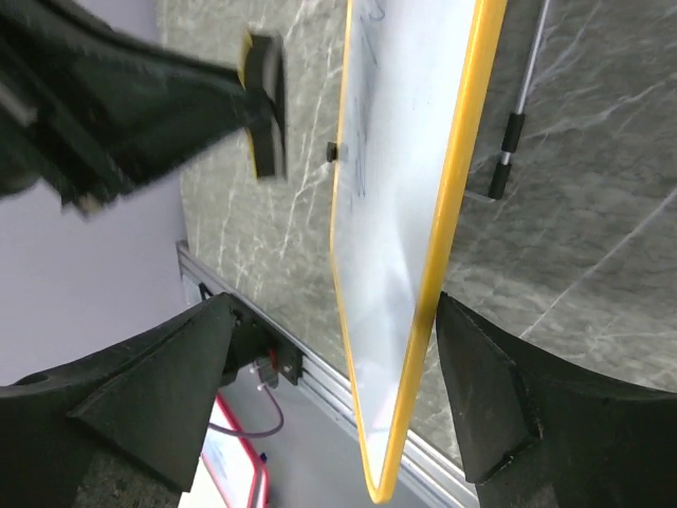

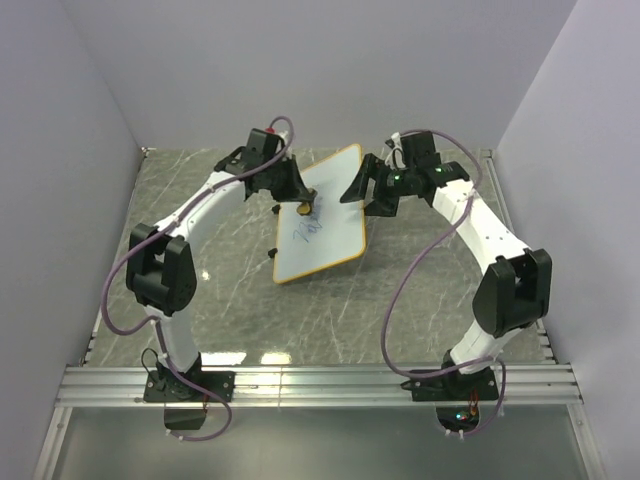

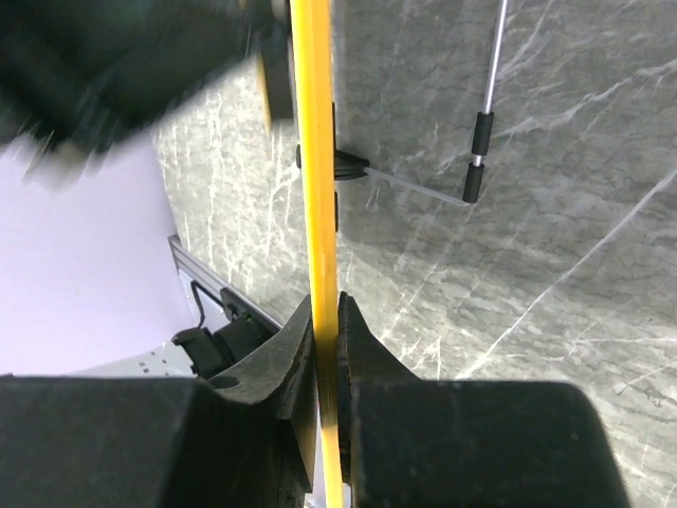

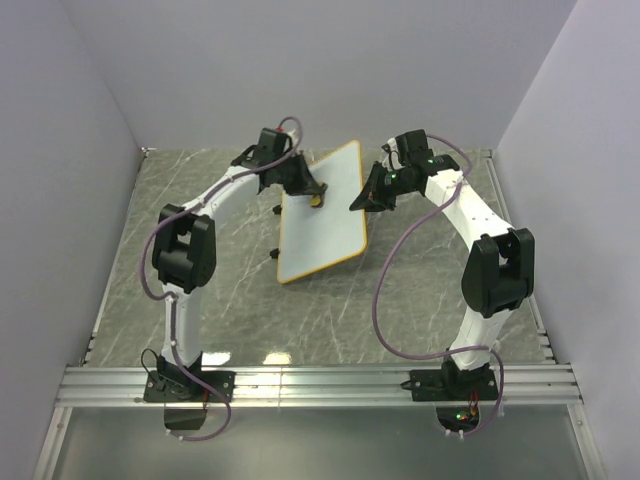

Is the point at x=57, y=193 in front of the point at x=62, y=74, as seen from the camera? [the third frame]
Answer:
no
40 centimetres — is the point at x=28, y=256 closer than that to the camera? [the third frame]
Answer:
no
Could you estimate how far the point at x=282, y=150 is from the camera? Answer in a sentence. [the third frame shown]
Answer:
The camera sees the point at x=282, y=150 at a depth of 43.5 centimetres.
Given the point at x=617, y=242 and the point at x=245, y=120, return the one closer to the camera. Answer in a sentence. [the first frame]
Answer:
In the depth comparison of the point at x=617, y=242 and the point at x=245, y=120, the closer one is the point at x=245, y=120.
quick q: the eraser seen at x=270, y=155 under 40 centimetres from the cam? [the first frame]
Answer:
yes
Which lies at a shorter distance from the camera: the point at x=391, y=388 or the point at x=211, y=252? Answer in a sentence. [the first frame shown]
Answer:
Looking at the point at x=391, y=388 and the point at x=211, y=252, what sits nearer the lens is the point at x=391, y=388.
